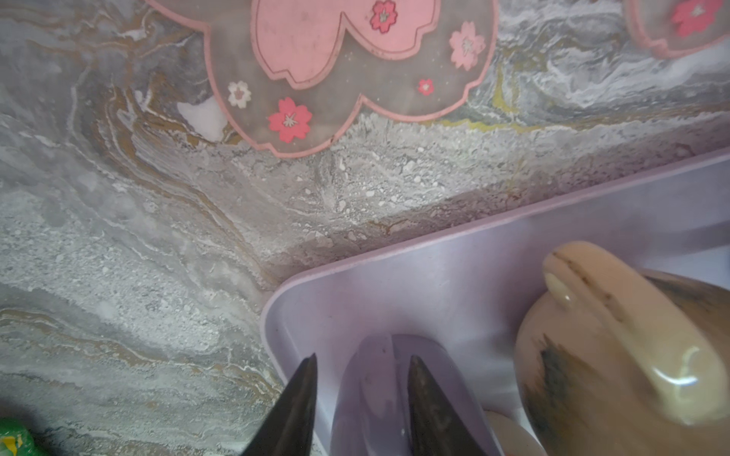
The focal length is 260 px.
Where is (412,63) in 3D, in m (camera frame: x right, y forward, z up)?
(0.021, 0.108, 0.063)

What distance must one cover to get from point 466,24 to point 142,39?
0.438 ft

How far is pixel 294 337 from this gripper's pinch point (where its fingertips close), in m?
0.075

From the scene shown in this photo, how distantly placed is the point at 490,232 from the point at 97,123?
19.4 centimetres

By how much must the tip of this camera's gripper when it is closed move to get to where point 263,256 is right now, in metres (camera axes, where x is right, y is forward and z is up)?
(-0.053, 0.047, 0.034)

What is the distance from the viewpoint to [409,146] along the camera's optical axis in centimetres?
12.3

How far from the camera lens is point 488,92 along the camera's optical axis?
0.379 feet

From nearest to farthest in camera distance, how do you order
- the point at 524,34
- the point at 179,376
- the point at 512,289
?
the point at 524,34 < the point at 512,289 < the point at 179,376

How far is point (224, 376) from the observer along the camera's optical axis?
0.171 m

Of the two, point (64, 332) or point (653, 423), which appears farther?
point (64, 332)

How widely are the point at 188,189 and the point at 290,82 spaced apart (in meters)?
0.071

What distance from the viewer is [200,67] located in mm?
108

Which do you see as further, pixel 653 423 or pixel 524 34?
pixel 524 34

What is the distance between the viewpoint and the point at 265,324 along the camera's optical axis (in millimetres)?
139

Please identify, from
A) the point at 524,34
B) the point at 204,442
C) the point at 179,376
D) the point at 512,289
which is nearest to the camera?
the point at 524,34

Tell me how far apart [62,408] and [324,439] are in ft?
0.596

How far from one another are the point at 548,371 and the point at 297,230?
0.131 metres

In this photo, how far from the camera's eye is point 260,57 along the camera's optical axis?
0.107 meters

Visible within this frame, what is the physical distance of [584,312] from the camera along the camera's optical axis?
0.352 feet

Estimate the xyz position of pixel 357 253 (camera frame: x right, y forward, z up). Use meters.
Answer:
(-0.002, 0.142, -0.015)

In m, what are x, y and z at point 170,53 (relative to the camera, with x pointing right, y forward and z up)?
(-0.080, 0.107, 0.066)

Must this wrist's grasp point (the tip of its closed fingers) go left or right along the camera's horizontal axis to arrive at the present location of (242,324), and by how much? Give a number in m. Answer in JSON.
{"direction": "left", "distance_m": 0.072}

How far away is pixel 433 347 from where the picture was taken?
15.7 cm

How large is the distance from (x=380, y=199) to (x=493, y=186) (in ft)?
0.190

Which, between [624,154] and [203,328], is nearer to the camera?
[624,154]

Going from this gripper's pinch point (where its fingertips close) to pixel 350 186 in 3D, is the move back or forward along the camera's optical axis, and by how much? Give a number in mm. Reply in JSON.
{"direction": "forward", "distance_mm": 35}

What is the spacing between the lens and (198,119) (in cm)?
11.6
